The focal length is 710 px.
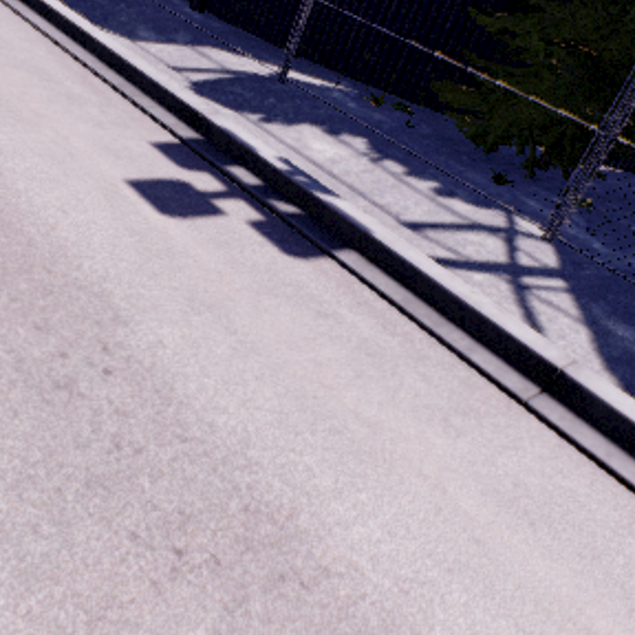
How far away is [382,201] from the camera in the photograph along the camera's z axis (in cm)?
933

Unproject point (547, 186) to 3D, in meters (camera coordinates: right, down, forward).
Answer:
(3.75, -2.24, 12.02)

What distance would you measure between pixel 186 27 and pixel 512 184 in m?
6.79

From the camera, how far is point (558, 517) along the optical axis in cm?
491

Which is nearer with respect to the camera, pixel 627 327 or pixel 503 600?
pixel 503 600

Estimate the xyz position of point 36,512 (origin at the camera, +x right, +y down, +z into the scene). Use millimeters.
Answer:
(-1340, 908, 3336)

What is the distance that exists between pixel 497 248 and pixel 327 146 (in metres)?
2.92

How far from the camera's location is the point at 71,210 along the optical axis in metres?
5.77

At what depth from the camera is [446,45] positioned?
13566mm

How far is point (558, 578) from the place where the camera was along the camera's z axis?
4.43 metres

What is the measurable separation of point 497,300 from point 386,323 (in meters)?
2.15

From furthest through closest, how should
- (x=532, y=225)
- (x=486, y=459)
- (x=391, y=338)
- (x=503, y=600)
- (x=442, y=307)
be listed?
(x=532, y=225) > (x=442, y=307) > (x=391, y=338) > (x=486, y=459) > (x=503, y=600)

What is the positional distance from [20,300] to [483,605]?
328 centimetres

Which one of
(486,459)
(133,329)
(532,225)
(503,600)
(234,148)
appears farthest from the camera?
(532,225)

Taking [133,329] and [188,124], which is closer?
[133,329]

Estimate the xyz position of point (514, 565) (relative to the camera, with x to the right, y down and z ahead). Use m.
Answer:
(1.08, 1.37, 4.38)

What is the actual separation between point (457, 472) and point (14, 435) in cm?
279

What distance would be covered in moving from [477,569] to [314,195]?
4244 mm

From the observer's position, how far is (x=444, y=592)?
3994 mm

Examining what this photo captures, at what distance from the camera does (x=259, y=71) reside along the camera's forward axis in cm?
1193

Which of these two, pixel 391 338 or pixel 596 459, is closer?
pixel 596 459

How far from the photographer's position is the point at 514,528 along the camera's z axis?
15.2 ft

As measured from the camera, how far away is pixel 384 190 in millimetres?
9548
